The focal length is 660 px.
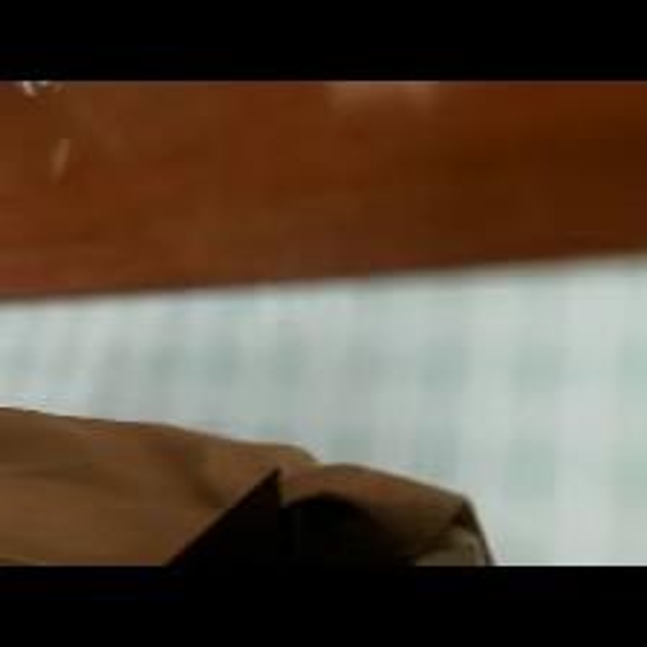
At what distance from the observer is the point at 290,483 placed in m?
0.181

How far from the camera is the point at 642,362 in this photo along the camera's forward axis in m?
0.494

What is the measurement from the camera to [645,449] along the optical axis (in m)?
0.483

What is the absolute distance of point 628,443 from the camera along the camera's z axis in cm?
48.8

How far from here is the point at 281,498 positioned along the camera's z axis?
0.563 ft
